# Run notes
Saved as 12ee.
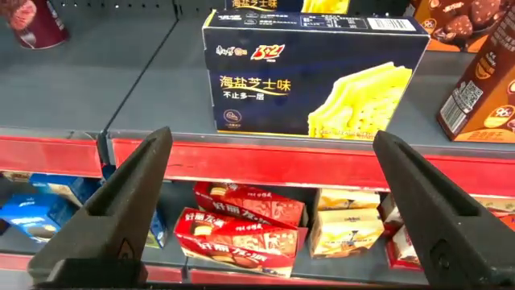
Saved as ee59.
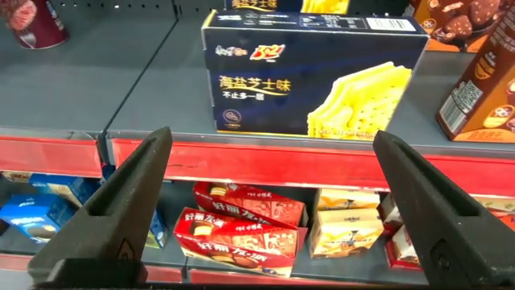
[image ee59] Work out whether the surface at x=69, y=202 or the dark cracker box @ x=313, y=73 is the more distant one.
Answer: the surface at x=69, y=202
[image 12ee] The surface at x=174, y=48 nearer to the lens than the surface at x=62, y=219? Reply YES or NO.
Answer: YES
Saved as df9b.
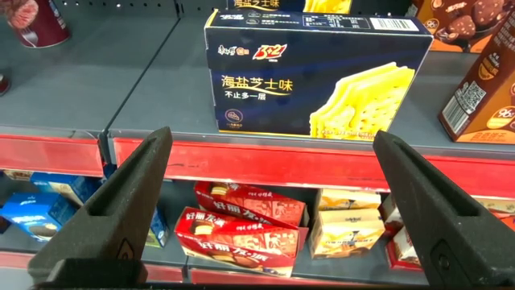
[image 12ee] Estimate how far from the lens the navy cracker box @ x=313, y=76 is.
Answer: 0.200 m
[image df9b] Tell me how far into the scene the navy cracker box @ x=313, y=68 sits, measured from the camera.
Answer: 0.195 m
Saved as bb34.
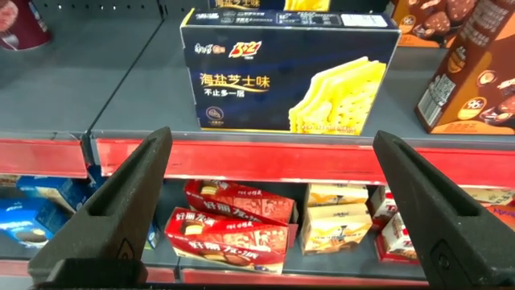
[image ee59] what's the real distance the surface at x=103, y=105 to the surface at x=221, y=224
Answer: 0.305 m
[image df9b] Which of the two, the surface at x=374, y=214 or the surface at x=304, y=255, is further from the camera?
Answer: the surface at x=304, y=255
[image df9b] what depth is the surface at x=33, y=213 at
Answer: 0.495 m
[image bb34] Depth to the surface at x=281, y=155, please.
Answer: 0.248 m
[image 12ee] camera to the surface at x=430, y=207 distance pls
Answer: 0.081 m
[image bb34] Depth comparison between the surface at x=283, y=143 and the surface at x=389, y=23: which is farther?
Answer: the surface at x=283, y=143
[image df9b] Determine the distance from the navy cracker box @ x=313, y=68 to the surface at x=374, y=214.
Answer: 0.385 m
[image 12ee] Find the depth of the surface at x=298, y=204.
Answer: 0.521 m
